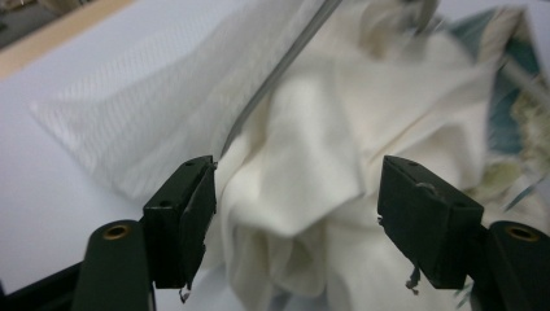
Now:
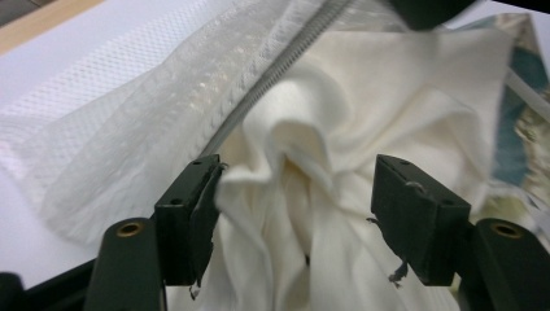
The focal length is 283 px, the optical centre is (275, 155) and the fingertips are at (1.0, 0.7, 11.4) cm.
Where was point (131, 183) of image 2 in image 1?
[172, 151]
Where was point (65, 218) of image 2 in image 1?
[115, 176]
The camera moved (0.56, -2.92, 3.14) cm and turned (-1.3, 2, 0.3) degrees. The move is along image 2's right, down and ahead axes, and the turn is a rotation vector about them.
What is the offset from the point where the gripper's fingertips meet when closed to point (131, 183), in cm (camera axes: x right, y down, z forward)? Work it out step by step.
In image 1: (172, 151)
Lens distortion: small
Without the rotation = (172, 151) rotated by (1.3, -2, -0.3) degrees = (161, 145)
Shift in y = 145 - 183 = -38 px
Pixels from centre = 145 - 155 = -10 px
Depth = (focal length * move down - pixels from centre * move ahead) / shift = (283 * (-2.92) - (-10) * 3.14) / (-38) = (-826.36 - (-31.4)) / (-38) = -794.96 / (-38) = 20.9 cm
Right of the camera = (x - centre x) * depth / focal length = (131 - 275) * 20.9 / 283 = -10.6 cm
Down from the camera = (y - centre y) * depth / focal length = (183 - 155) * 20.9 / 283 = 2.1 cm
Offset = (right, down, depth) - fingertips = (-10.6, 2.1, 20.9) - (1.0, 0.7, 11.4) = (-11.6, 1.4, 9.5) cm
Between the fingers? no
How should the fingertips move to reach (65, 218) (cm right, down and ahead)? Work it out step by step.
In image 1: (115, 176)
Lens distortion: small
Without the rotation = (115, 176) rotated by (1.3, -2, -0.3) degrees = (102, 171)
Shift in y = 171 - 218 = -47 px
Pixels from centre = 171 - 155 = 16 px
Depth = (focal length * move down - pixels from centre * move ahead) / shift = (283 * (-2.92) - 16 * 3.14) / (-47) = (-826.36 - 50.24) / (-47) = -876.6 / (-47) = 18.7 cm
Right of the camera: about -14.1 cm
Down from the camera: about 4.2 cm
Offset = (right, down, depth) - fingertips = (-14.1, 4.2, 18.7) - (1.0, 0.7, 11.4) = (-15.1, 3.5, 7.3) cm
Between the fingers? no
